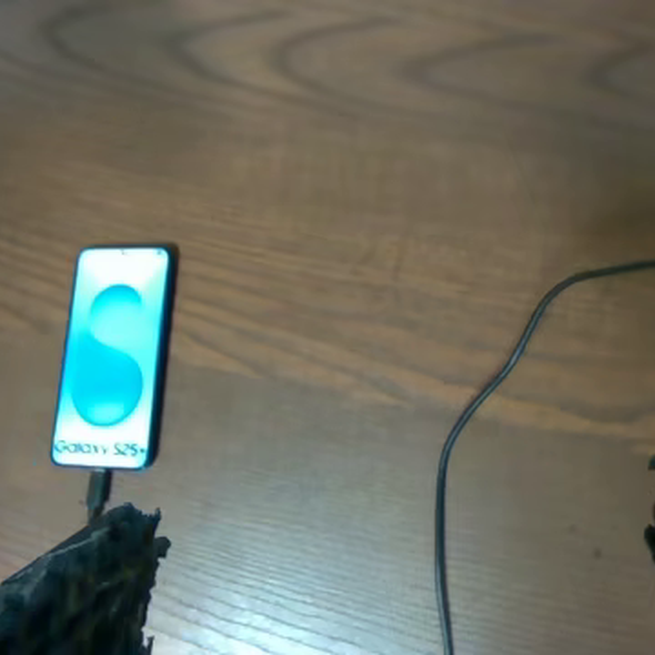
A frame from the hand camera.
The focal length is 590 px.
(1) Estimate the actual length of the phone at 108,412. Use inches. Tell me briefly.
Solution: Estimated 6.1 inches.
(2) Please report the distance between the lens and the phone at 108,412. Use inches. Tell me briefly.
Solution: Somewhere near 16.0 inches.
